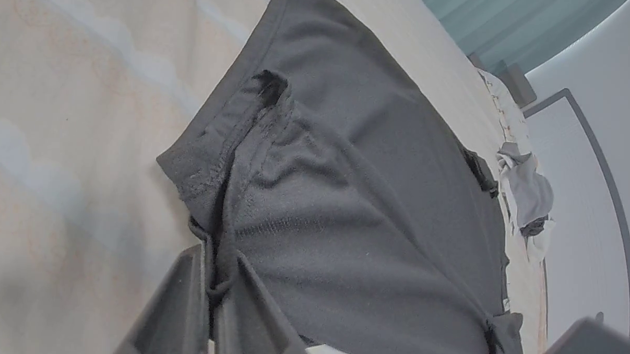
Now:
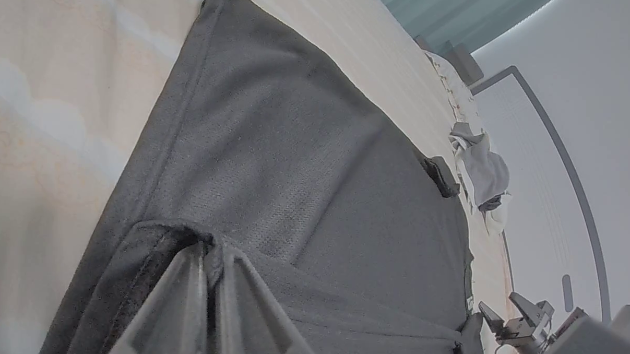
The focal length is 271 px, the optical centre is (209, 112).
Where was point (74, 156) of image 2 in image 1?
[166, 93]
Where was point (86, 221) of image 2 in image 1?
[171, 141]
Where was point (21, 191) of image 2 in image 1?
[124, 111]
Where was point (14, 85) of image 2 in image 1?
[122, 38]
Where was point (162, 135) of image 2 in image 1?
[231, 90]
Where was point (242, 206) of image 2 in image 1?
[292, 153]
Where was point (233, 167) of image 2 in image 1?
[286, 123]
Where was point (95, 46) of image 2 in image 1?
[182, 19]
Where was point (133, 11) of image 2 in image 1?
out of view
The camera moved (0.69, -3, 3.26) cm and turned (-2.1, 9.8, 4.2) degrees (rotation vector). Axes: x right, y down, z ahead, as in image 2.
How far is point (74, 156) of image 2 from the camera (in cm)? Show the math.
Match in image 1: (166, 93)
Lens distortion: too large to triangulate
Depth ≈ 10.1 cm
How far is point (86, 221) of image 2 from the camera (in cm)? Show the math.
Match in image 1: (171, 141)
Lens distortion: too large to triangulate
Depth ≈ 9.3 cm
